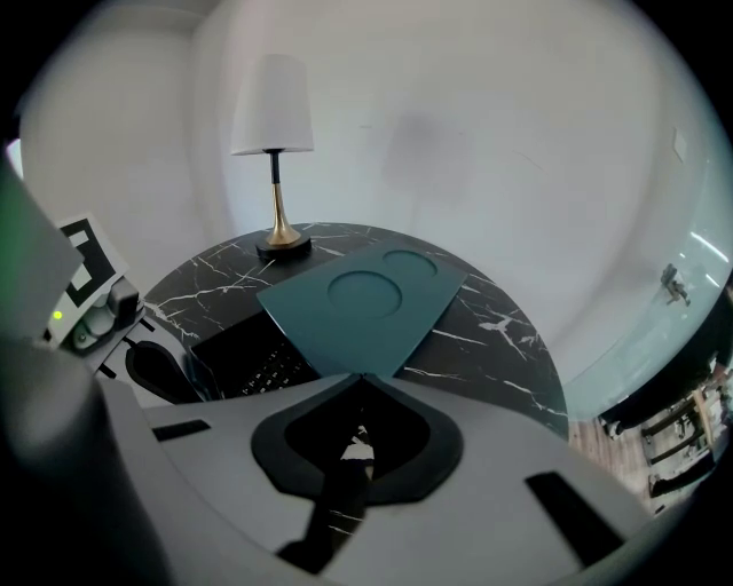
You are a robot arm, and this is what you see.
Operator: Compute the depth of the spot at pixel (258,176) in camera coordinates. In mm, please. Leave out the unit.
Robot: 577
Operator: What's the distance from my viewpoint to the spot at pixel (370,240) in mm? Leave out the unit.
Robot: 453
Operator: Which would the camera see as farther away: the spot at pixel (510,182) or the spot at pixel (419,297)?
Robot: spot at pixel (510,182)
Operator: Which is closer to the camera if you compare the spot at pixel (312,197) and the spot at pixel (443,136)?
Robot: spot at pixel (443,136)
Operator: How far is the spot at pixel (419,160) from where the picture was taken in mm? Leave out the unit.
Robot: 385
